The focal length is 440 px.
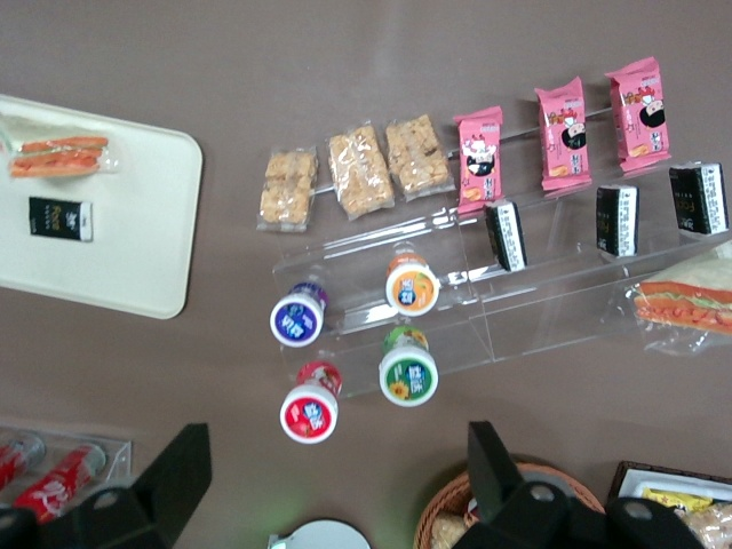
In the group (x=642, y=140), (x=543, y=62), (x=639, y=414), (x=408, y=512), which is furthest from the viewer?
(x=408, y=512)

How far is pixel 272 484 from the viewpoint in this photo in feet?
2.302

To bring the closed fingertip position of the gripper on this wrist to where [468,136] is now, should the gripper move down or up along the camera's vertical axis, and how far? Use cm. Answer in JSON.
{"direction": "up", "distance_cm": 22.0}

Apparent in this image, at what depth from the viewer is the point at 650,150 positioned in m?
0.526

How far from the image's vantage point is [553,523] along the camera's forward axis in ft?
0.281

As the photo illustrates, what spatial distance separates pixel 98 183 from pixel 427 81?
1.554 feet

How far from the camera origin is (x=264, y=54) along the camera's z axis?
0.575 m

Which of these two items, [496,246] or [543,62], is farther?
[543,62]

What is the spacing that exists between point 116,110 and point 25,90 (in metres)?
0.124

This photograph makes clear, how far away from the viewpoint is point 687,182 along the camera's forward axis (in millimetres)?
473

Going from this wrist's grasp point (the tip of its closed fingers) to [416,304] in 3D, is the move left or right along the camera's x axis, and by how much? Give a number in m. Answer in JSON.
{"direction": "right", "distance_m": 0.058}

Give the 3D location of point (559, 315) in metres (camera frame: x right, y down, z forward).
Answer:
(0.273, 0.058, 0.635)

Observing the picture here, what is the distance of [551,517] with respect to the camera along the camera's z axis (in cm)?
8.7

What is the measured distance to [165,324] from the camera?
0.653 meters

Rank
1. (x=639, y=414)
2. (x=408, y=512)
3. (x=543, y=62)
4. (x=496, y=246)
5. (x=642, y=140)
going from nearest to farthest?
(x=496, y=246) < (x=642, y=140) < (x=543, y=62) < (x=639, y=414) < (x=408, y=512)

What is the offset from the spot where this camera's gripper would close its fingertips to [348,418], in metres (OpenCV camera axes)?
(-0.025, 0.166, 0.521)

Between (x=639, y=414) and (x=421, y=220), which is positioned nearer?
(x=421, y=220)

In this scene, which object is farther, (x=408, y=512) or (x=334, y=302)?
(x=408, y=512)

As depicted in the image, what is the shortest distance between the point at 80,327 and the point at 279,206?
37.4cm

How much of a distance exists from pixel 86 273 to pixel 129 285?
0.216 feet

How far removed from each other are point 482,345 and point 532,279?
0.394 feet

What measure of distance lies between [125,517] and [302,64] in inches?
23.15

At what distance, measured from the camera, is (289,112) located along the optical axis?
1.932ft

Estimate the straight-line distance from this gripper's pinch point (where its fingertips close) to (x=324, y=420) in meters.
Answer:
0.284

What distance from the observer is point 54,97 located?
59.3 cm

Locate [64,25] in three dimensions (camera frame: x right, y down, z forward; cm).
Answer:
(-40.3, -32.9, 57.5)

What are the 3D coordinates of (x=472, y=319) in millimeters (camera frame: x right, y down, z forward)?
(147, 64, 638)
